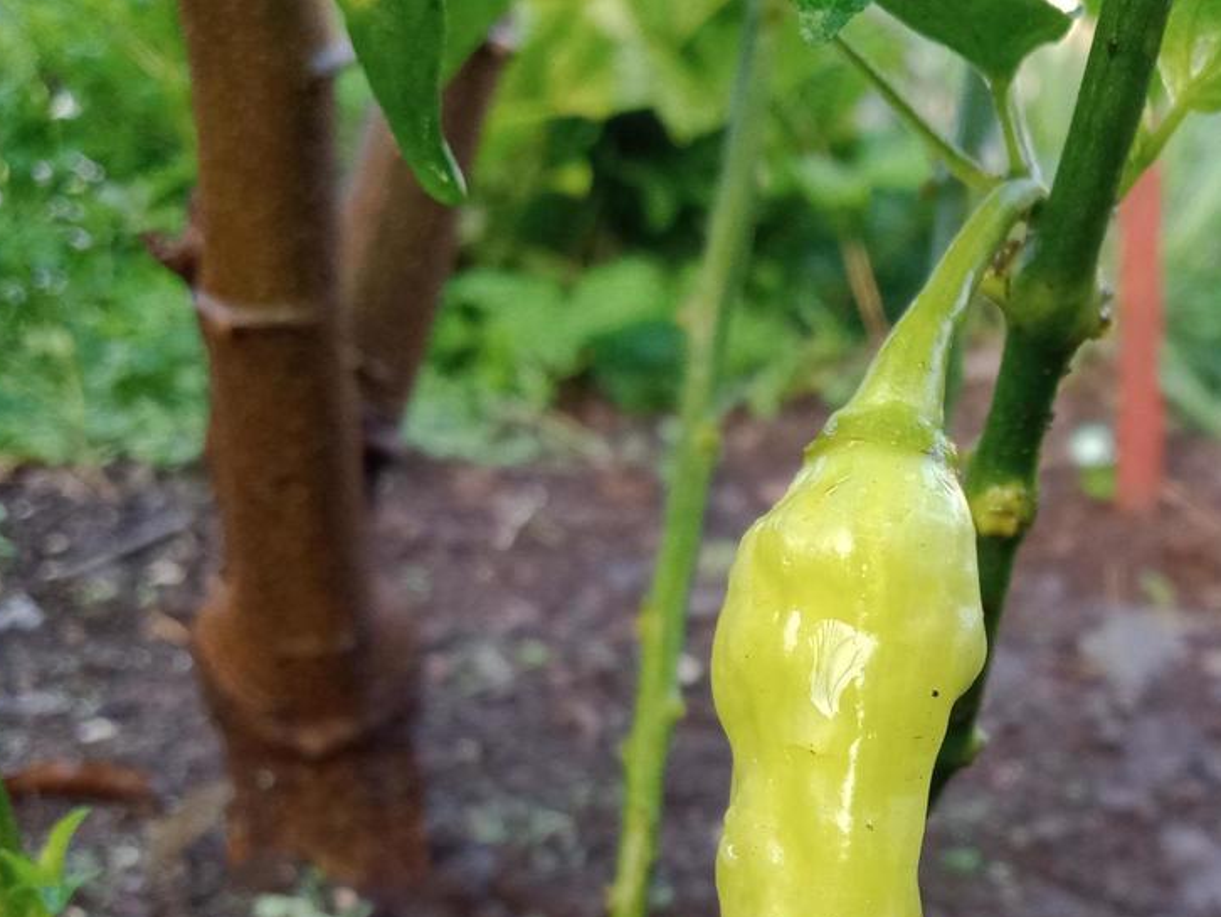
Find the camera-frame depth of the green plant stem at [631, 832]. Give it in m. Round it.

Its depth is about 0.31 meters.

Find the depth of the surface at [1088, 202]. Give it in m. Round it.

Its depth is about 0.21 meters.

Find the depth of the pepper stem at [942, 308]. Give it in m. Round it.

Its depth is about 0.21 meters.

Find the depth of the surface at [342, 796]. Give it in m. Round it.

Its depth is about 0.38 meters.

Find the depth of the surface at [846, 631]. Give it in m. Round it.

Its depth is about 0.20 meters.

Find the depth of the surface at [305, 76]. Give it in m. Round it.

Its depth is about 0.31 meters.

